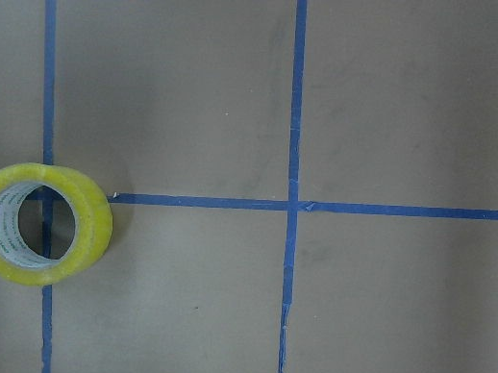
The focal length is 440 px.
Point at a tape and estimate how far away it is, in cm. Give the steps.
Position in the image: (4, 250)
Opposite edges: (43, 165), (43, 285)
Size in the image = 285 − 165 = 120 px
Real size ≈ 10.8 cm
Depth = focal length × real size / size in the image = 440 × 10.8 / 120 = 39.6 cm
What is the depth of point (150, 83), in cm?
43.7
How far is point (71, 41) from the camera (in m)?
0.431
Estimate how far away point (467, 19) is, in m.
0.442
